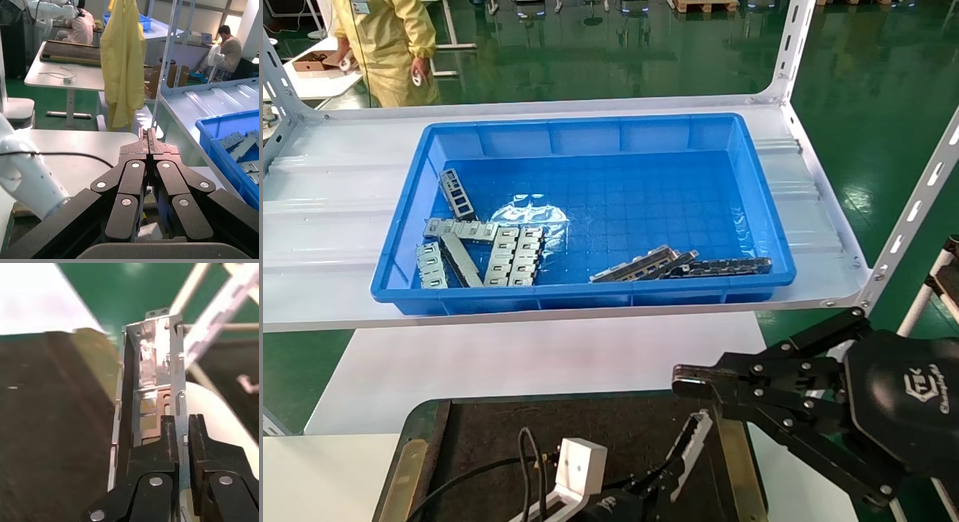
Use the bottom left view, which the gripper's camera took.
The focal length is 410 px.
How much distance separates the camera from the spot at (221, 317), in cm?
About 48.6 cm.
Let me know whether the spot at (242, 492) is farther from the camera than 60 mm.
Yep.
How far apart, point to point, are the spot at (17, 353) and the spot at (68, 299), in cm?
About 31.9 cm.
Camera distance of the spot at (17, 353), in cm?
About 36.6 cm.
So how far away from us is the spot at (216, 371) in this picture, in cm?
About 124.9 cm.
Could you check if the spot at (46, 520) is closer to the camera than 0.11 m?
Nope.
